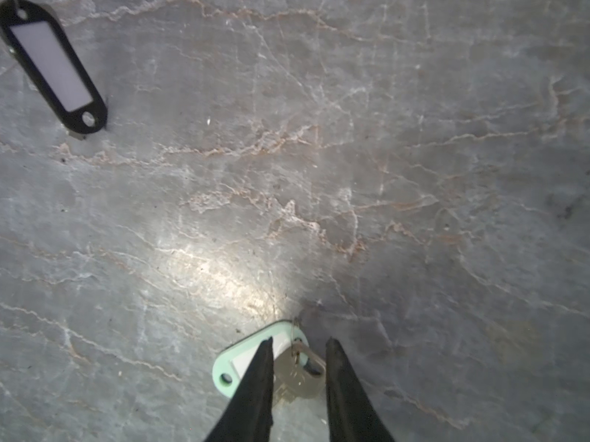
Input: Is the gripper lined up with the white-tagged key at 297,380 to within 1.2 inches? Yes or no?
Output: yes
